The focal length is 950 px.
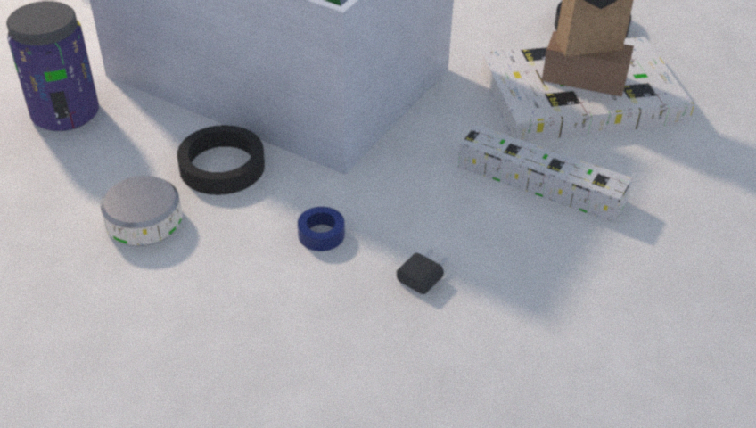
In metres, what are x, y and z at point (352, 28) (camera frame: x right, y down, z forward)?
(-0.027, -0.198, 1.010)

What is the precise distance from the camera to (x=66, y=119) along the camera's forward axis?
1165 mm

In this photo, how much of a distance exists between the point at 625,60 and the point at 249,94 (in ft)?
1.526

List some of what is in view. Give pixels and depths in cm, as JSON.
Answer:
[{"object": "box", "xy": [545, 173], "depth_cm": 108.1}, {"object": "plug", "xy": [421, 272], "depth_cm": 98.6}]

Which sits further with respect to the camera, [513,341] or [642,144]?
[642,144]

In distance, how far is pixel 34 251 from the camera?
102.7 cm

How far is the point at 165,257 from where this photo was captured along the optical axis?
1.024 meters

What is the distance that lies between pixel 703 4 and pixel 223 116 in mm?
751

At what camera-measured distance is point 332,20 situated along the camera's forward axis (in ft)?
3.264

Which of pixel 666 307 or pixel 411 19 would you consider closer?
pixel 666 307

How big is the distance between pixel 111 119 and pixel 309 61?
30.7 cm

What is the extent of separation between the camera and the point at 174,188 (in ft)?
3.462

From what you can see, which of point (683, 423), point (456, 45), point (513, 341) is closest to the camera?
point (683, 423)

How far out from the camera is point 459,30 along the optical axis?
1.366 meters

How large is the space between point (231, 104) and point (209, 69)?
4.9cm

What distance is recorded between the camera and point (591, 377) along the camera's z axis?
0.915 metres

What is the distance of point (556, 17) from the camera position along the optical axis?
53.63 inches

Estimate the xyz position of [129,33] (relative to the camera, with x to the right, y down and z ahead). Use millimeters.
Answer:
(-311, -226, 1189)
